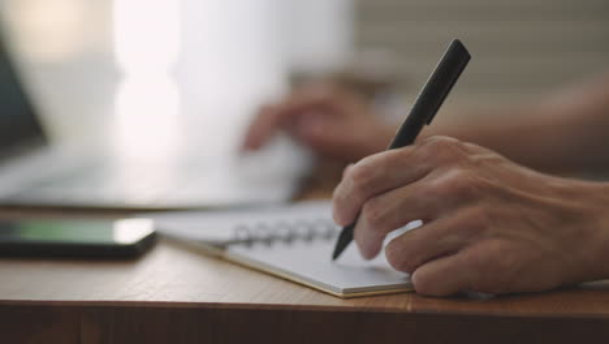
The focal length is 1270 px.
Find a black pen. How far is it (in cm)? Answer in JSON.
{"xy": [420, 112], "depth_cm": 65.8}
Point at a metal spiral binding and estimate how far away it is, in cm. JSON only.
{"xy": [286, 231], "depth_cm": 77.0}
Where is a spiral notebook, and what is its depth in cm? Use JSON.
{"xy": [285, 248], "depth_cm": 73.3}
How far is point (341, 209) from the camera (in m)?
0.677
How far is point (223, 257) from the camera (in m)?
0.734
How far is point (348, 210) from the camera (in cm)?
67.6
